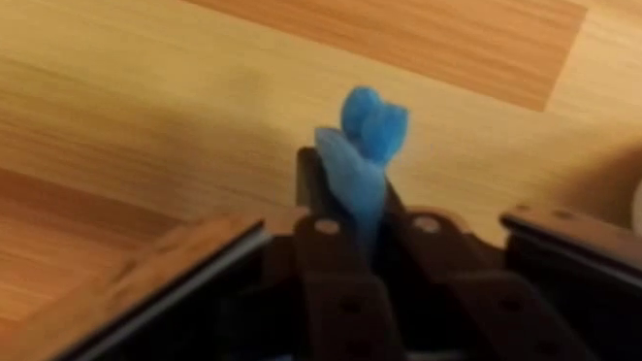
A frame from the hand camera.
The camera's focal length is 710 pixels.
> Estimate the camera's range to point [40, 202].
Somewhere near 20.2 cm.
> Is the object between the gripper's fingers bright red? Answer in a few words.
No, it's blue.
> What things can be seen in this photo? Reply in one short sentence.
A dark gripper, a small blue object between its fingers, a wood-look surface, and part of a pale object at the right edge.
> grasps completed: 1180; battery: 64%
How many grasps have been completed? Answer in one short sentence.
1180 grasps have been completed.
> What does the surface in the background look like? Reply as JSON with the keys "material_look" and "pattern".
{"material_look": "wood", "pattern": "light and darker brown planks"}
